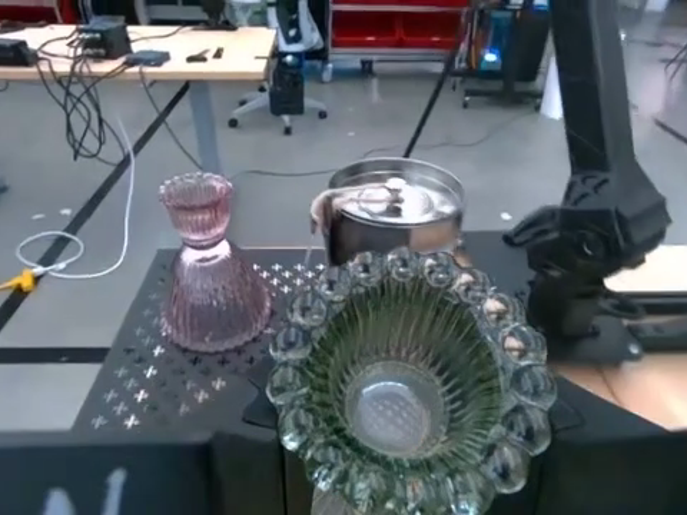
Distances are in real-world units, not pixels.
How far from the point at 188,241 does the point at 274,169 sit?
2.50 meters

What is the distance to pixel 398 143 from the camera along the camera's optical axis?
10.029 ft

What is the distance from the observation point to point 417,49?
424.6cm

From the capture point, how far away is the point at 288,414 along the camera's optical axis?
2.53 inches

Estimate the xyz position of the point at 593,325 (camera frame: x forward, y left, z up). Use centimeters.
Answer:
(44.8, -24.3, -6.6)

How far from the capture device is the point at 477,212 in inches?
93.97

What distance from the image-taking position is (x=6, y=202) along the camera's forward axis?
7.538 feet

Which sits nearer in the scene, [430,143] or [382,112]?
[430,143]

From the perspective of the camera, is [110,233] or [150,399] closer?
[150,399]

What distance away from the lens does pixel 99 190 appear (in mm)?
2391

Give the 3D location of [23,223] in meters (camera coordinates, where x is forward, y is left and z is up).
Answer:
(2.139, 1.487, 0.156)

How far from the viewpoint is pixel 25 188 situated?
95.26 inches

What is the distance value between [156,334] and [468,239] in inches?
16.08

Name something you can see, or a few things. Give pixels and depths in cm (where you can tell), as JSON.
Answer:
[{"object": "silver holder", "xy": [395, 208], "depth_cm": 24.6}, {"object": "pink ribbed glass holder", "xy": [205, 265]}, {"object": "clear greenish glass holder", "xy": [405, 372]}]

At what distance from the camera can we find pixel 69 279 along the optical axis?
1803 mm

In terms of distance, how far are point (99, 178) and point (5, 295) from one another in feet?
3.21

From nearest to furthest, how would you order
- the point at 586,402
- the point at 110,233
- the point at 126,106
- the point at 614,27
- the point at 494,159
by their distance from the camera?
the point at 586,402
the point at 614,27
the point at 110,233
the point at 494,159
the point at 126,106

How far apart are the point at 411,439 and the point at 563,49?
0.38m
